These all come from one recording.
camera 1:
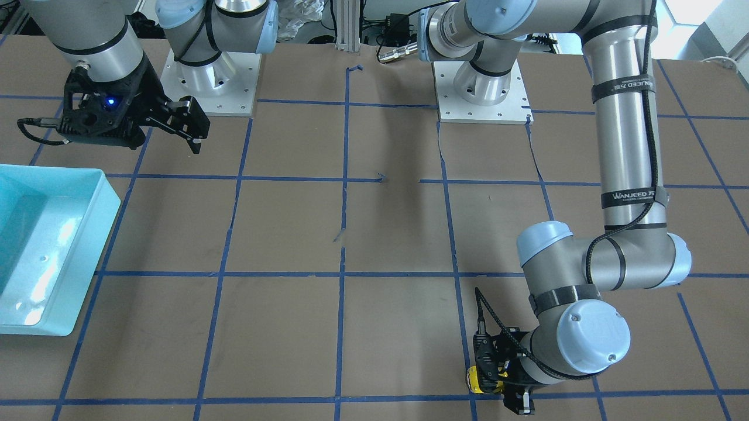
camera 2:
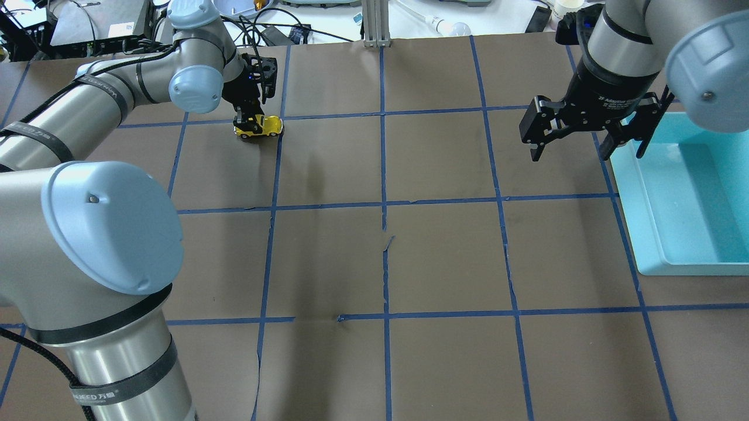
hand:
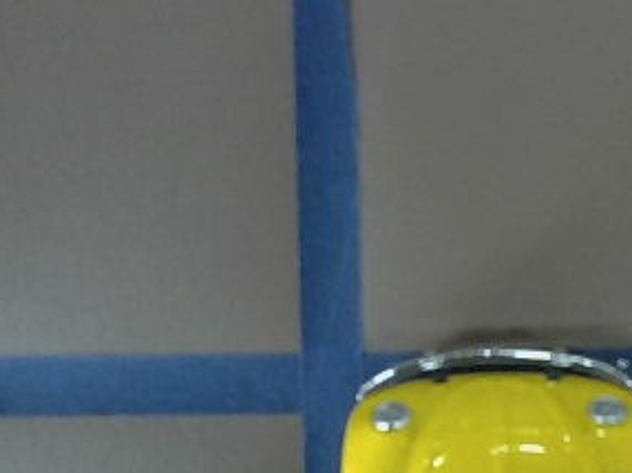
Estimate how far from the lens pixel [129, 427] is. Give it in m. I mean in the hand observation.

about 0.173 m

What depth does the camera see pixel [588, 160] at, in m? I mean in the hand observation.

about 0.163 m

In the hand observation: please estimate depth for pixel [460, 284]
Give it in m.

about 0.166 m

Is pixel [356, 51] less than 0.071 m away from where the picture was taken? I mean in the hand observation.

no

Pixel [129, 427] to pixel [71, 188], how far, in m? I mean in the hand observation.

about 0.040 m

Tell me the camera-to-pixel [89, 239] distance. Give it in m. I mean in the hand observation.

about 0.174 m

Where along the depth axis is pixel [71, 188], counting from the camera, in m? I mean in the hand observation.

about 0.174 m

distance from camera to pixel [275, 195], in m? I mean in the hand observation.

about 0.170 m

